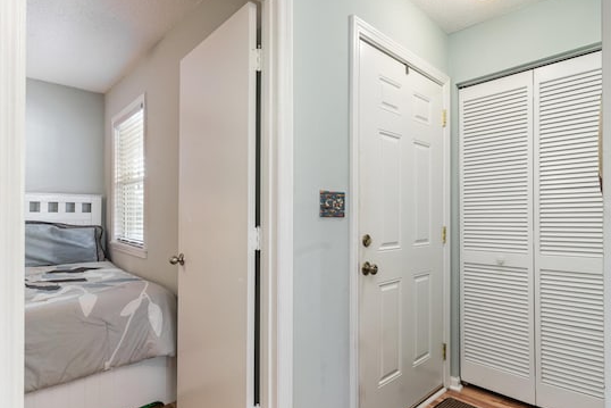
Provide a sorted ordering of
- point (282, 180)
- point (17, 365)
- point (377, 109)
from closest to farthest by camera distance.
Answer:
point (17, 365)
point (282, 180)
point (377, 109)

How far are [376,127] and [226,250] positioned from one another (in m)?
1.01

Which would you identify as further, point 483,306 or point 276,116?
point 483,306

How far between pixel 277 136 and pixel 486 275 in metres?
1.75

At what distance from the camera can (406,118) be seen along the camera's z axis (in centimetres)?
210

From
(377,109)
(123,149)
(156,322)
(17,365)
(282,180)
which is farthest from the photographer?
(123,149)

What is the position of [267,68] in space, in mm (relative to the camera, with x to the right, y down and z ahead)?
(-155, -559, 1475)

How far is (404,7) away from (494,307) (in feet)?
6.47

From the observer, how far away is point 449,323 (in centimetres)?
241

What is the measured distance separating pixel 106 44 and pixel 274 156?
240 centimetres

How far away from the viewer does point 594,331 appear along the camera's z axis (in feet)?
6.14

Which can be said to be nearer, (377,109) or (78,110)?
(377,109)

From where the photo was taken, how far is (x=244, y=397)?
1.52m

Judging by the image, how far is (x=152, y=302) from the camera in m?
2.28

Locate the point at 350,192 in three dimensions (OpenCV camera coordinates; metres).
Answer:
(0.22, -0.06, 1.73)

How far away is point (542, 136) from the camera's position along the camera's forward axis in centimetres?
207

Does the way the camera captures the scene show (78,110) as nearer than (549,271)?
No

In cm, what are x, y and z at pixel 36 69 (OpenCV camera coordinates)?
(-260, -130, 355)

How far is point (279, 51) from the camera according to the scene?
1.45 meters

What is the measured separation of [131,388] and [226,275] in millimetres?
1208

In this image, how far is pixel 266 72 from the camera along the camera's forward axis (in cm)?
148

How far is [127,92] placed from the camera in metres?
3.52

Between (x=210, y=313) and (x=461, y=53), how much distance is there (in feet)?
7.67
